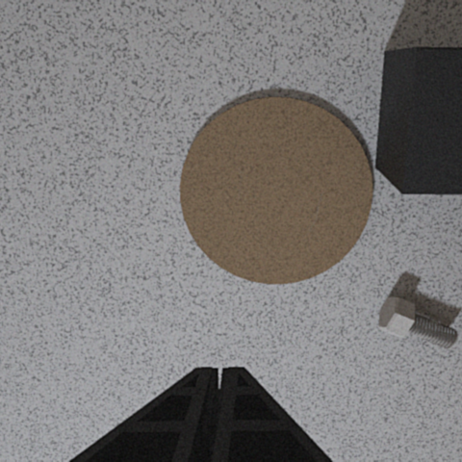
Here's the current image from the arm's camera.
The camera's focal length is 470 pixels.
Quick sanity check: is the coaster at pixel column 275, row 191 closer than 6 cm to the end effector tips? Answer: Nope
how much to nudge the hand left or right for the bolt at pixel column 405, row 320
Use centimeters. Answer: 8.3 cm right, approximately.
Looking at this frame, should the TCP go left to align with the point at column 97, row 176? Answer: Yep
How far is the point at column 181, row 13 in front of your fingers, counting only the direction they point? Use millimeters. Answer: Approximately 149 mm.
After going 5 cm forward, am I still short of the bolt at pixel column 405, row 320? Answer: Yep
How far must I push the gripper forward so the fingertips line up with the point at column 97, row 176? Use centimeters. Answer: About 14.7 cm, forward only.
